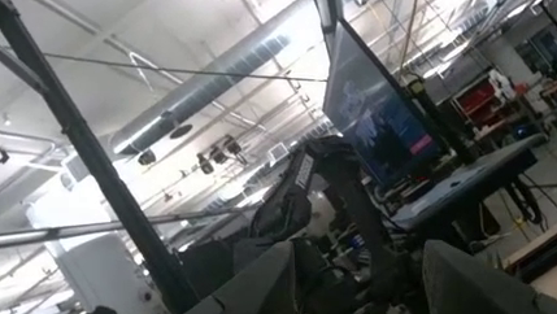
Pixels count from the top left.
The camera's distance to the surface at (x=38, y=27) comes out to 9 ft.
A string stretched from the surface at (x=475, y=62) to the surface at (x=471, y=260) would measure 17 ft.
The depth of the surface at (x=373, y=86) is 4 ft.
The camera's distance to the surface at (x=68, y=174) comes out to 13 ft.
